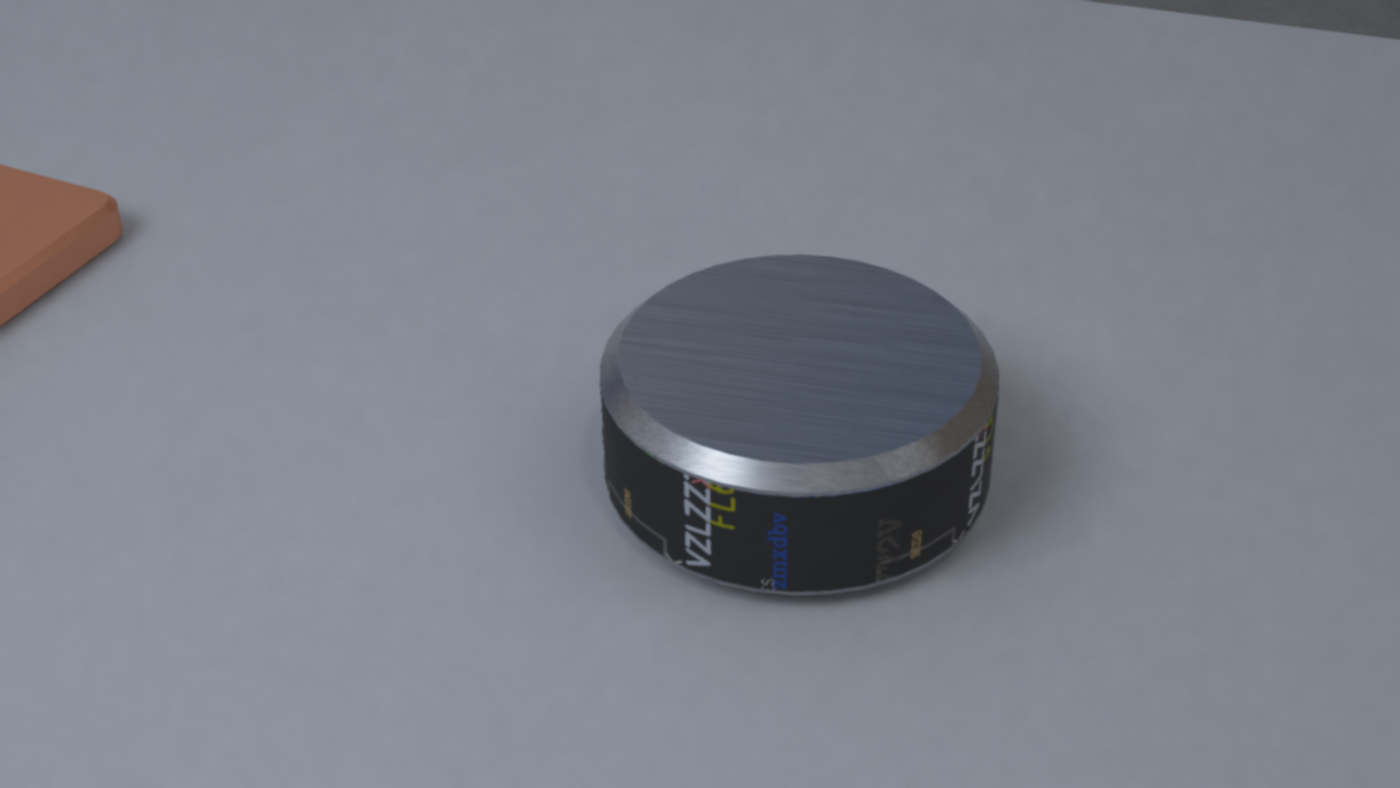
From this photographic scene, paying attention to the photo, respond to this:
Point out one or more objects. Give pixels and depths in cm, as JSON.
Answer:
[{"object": "can", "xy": [798, 424], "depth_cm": 38.7}]

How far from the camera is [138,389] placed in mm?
459

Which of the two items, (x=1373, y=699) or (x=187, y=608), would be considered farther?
(x=187, y=608)

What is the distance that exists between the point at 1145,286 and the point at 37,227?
28.5 centimetres

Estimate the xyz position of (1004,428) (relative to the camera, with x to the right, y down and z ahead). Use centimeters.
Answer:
(7.0, 0.8, 44.3)

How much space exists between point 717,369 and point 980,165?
168mm

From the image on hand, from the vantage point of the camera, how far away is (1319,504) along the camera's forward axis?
42.0 centimetres

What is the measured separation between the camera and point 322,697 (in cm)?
37.6

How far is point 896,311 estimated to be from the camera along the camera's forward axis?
420mm

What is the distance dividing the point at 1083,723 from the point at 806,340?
0.328 ft

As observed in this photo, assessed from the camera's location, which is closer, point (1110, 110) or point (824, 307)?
point (824, 307)

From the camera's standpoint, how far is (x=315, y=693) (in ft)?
1.236

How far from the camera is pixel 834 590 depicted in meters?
0.392

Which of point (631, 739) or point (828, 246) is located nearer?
point (631, 739)

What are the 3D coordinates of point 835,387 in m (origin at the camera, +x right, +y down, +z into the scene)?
(0.028, -0.001, 0.397)

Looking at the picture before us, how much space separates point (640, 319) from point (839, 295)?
1.76 inches

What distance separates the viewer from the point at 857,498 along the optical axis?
1.242ft

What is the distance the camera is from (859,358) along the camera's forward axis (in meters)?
0.405
